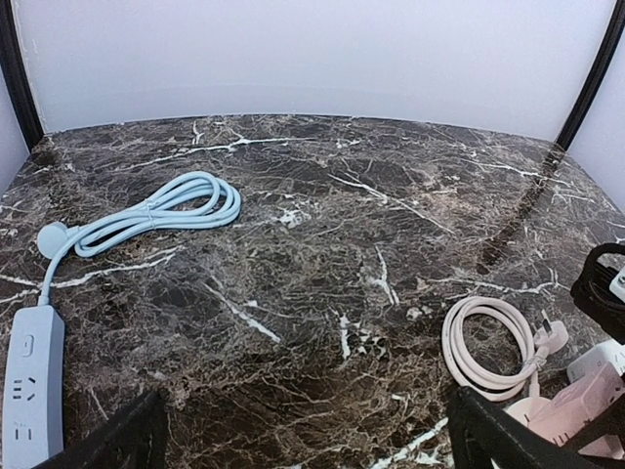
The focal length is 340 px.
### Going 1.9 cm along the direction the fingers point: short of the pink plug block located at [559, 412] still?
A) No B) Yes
B

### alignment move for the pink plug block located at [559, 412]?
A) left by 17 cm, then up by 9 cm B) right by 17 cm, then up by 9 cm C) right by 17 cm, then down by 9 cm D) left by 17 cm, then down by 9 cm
C

